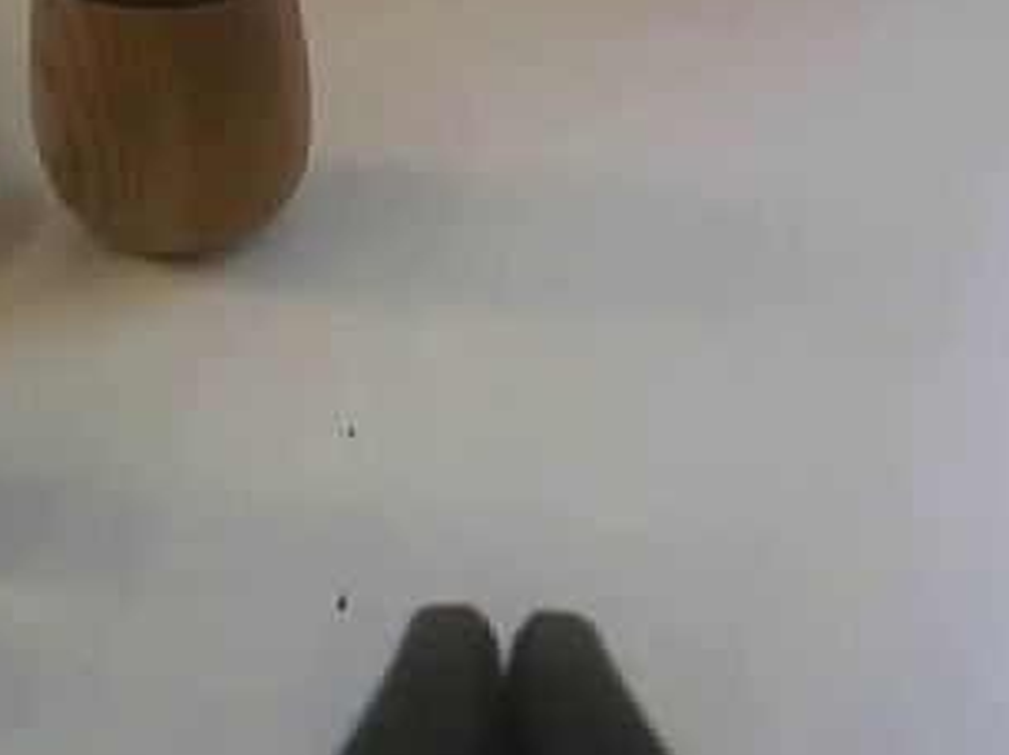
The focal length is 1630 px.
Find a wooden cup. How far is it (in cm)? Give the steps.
Location: (170, 31)
Opposite edges: (34, 86), (309, 86)
Size in the image = 309 − 34 = 275 px
Actual size ≈ 7.3 cm
Distance = focal length × actual size / size in the image = 1630 × 7.3 / 275 = 43.3 cm
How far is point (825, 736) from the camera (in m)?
0.331
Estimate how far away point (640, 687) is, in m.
0.340
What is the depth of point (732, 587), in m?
0.365
